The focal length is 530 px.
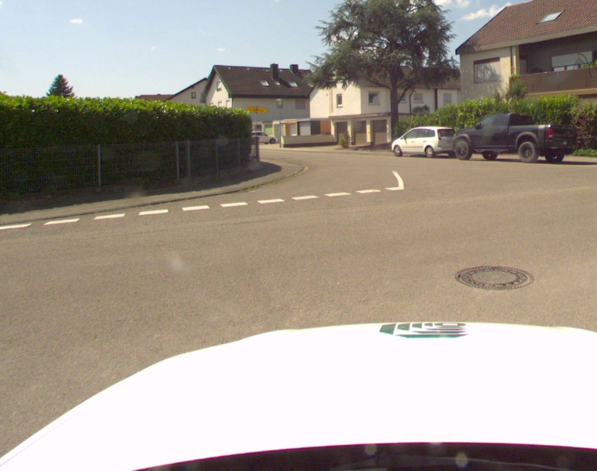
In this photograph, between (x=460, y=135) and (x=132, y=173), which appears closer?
(x=132, y=173)

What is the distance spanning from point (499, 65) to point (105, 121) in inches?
1005

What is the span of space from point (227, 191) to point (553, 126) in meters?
12.2

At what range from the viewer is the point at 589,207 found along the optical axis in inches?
309

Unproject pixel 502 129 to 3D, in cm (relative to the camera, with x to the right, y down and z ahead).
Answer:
(836, -409, 2018)

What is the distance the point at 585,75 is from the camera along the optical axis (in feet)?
83.0

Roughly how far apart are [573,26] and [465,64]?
8957 mm

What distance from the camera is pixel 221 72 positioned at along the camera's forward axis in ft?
240

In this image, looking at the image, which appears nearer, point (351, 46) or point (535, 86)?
point (535, 86)

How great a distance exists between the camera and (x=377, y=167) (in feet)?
63.6

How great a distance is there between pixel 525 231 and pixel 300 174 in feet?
44.3

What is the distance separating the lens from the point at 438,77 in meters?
37.4

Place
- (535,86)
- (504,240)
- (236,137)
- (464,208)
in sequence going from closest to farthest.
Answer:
(504,240) → (464,208) → (236,137) → (535,86)

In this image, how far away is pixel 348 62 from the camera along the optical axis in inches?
1353

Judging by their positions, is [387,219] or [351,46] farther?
[351,46]

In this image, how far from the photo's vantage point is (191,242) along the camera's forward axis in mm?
7454

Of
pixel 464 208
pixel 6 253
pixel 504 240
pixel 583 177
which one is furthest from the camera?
pixel 583 177

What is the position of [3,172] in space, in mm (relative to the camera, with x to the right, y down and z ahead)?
(-6426, -1550, 13632)

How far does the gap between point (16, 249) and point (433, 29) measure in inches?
1192

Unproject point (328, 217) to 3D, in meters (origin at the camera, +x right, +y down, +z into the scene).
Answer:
(0.54, -0.28, 8.68)

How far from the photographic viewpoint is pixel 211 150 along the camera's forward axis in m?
18.4

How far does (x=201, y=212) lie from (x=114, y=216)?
64.4 inches

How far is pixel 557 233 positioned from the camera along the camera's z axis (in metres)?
6.39
